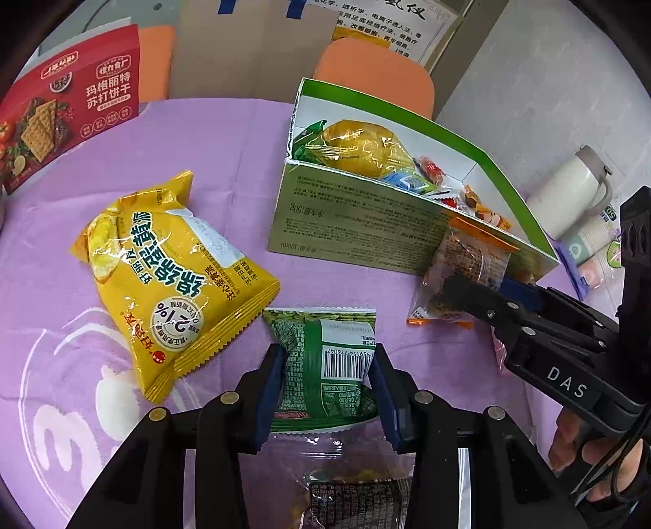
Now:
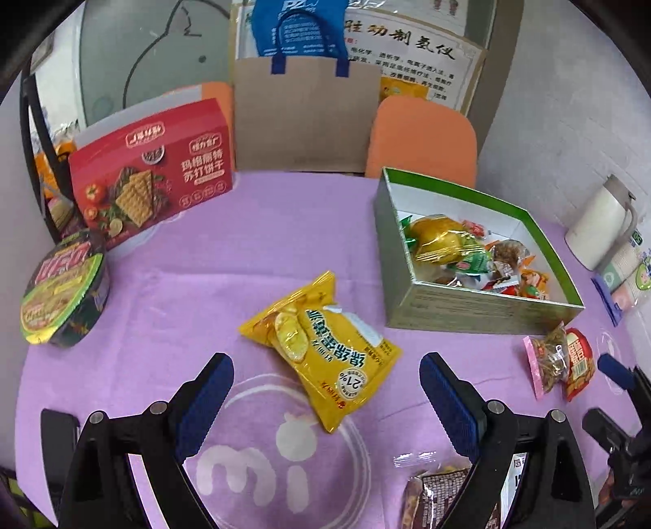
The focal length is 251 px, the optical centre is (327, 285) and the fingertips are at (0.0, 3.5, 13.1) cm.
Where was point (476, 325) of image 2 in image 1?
[408, 258]
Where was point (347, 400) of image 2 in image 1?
[167, 350]
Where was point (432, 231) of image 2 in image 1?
[341, 130]
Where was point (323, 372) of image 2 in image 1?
[133, 299]
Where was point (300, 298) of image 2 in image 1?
[129, 196]
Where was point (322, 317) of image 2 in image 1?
[149, 219]
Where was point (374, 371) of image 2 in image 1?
[218, 306]
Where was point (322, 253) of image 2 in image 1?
[207, 167]
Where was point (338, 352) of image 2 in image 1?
[162, 271]
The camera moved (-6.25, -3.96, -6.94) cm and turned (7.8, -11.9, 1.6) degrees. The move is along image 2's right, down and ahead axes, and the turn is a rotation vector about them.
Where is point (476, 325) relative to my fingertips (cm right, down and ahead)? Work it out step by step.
Match in image 1: (408, 258)
Lens distortion: too large to triangulate
Depth by eye: about 22.4 cm
Right of the camera: about 15.4 cm
Down from the camera: about 4.1 cm
From the fingertips = (right, down, depth) - fingertips = (15.4, 4.1, 22.4) - (0.0, 3.5, 13.1) = (15.4, 0.6, 9.3) cm
Is that point where the fingertips would close? no
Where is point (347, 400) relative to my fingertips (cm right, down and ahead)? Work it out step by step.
Match in image 1: (167, 350)
Lens distortion: too large to triangulate
Depth by eye: about 16.5 cm
Right of the camera: about 1.4 cm
Down from the camera: about 8.1 cm
From the fingertips = (right, down, depth) - fingertips = (1.4, 8.1, 16.5) - (0.0, 3.5, 13.1) = (1.4, 4.6, 3.4) cm
Is that point where the fingertips would close? no
